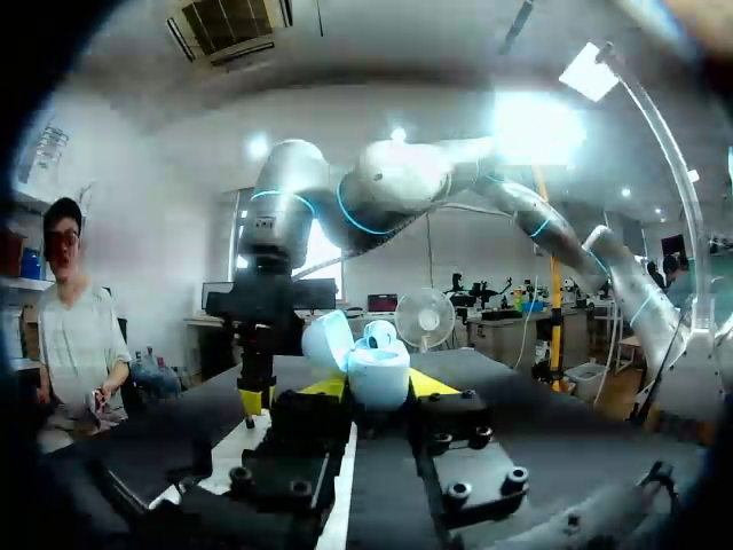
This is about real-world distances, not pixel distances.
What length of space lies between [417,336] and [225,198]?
327.0 centimetres

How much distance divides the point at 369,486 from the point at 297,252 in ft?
0.880

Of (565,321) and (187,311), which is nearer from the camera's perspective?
(565,321)

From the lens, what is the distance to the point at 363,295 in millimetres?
2854

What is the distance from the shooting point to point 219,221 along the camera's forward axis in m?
2.824

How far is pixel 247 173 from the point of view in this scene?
2.454 m

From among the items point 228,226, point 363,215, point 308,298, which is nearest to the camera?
point 363,215

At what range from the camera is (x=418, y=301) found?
4.206ft

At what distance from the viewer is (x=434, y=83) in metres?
1.432

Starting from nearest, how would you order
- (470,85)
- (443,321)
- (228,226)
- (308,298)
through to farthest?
(443,321)
(470,85)
(308,298)
(228,226)

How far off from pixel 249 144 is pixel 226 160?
424 millimetres

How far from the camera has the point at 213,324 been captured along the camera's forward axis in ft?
6.639

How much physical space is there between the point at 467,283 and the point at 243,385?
2888 millimetres

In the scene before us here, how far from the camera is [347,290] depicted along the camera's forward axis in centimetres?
286.4

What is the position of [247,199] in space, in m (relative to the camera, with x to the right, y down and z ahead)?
(-1.832, -1.140, 2.932)

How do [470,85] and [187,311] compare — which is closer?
[470,85]

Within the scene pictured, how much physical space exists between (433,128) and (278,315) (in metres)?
2.474

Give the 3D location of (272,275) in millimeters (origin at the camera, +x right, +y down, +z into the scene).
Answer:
(-125, -6, 267)

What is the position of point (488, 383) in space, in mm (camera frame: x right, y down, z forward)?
(213, 197, 398)

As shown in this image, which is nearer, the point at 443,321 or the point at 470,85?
the point at 443,321

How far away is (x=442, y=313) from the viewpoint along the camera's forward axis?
1.255 metres

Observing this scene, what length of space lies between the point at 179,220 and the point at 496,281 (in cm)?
395.4

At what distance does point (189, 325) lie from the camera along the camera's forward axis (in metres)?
2.188
